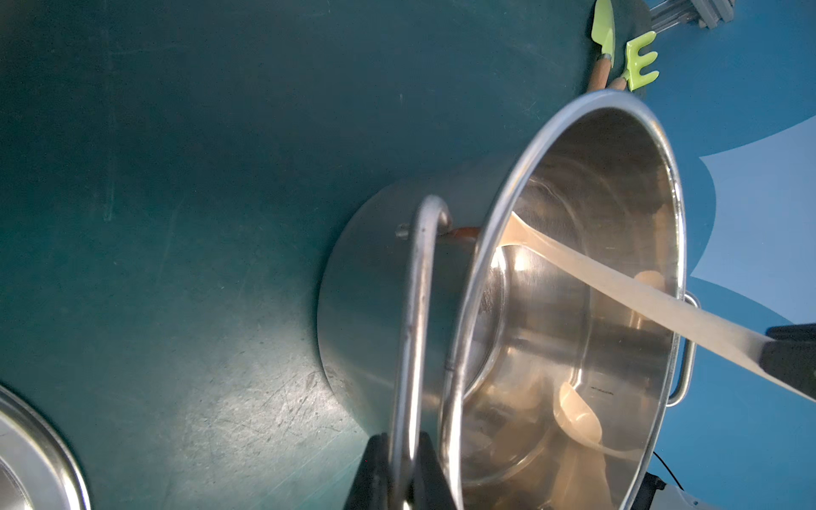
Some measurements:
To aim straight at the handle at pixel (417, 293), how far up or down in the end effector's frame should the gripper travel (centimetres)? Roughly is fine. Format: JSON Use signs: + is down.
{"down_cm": -4}
